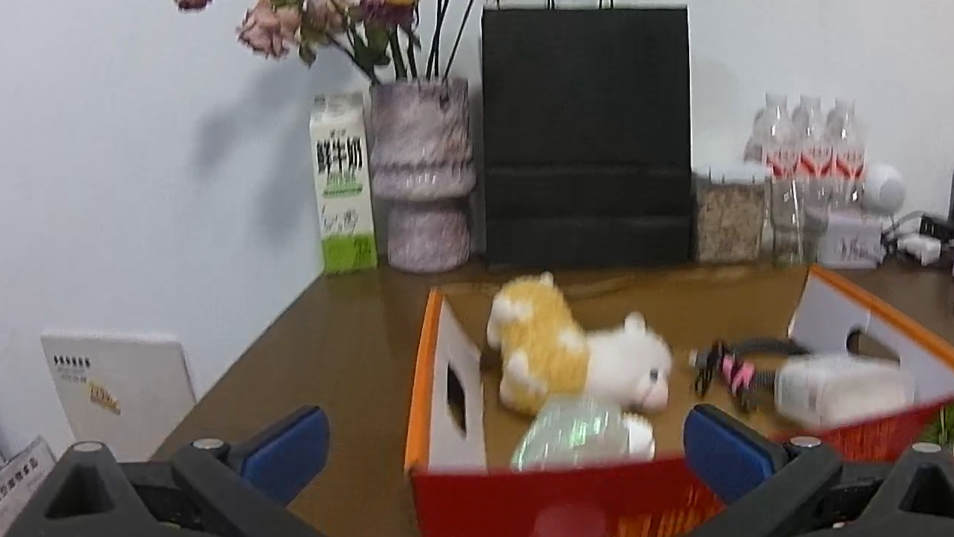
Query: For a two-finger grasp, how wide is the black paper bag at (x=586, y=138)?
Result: 25.5 cm.
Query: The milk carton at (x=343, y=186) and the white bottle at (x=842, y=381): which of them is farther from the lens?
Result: The milk carton.
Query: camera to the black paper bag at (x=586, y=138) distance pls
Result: 65.8 cm.
